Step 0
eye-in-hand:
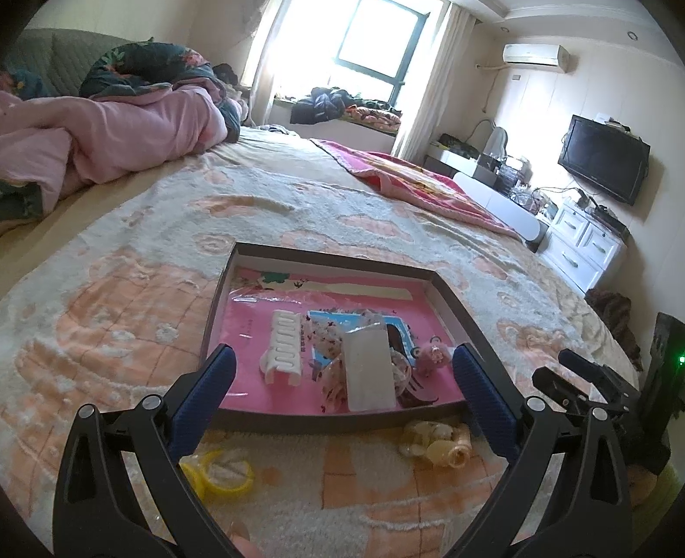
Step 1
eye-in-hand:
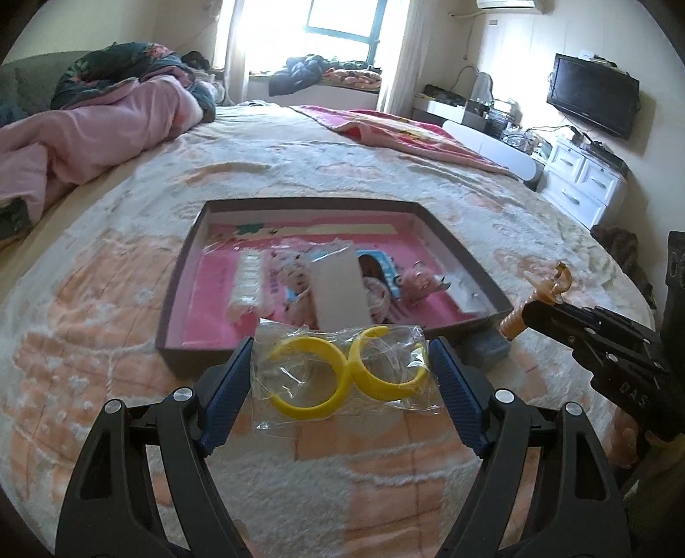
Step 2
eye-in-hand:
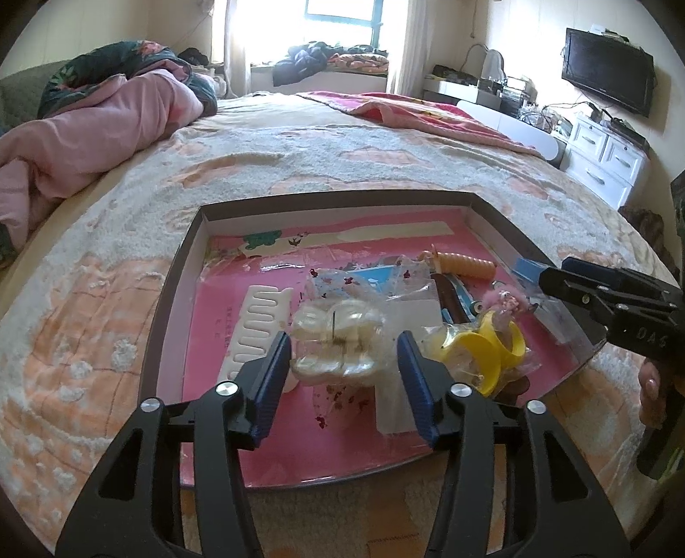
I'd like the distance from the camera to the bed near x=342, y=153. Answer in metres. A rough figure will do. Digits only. 0.43
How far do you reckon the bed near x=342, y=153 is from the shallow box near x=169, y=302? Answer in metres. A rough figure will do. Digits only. 0.39
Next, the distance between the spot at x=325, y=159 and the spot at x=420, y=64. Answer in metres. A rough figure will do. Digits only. 2.71
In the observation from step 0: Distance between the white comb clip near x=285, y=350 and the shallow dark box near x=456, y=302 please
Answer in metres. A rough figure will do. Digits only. 0.25
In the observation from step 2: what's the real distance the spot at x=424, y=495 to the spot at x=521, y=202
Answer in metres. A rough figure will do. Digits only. 0.46
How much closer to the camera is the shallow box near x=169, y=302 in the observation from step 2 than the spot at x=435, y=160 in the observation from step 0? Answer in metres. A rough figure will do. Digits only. 2.51
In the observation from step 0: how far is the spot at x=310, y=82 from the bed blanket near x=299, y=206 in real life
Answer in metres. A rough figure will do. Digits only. 2.86
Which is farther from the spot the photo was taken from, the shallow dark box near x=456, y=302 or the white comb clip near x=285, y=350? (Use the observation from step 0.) shallow dark box
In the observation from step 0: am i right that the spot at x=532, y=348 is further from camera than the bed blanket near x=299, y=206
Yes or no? No.
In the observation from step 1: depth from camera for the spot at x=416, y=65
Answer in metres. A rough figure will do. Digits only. 2.11
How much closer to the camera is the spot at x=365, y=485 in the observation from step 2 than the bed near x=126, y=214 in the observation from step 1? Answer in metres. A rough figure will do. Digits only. 0.20
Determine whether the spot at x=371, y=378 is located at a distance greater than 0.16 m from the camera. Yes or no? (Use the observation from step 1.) No.
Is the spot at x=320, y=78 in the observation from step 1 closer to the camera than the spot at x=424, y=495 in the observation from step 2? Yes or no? No.
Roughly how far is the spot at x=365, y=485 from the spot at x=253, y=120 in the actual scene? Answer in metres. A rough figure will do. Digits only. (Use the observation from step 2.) 0.85
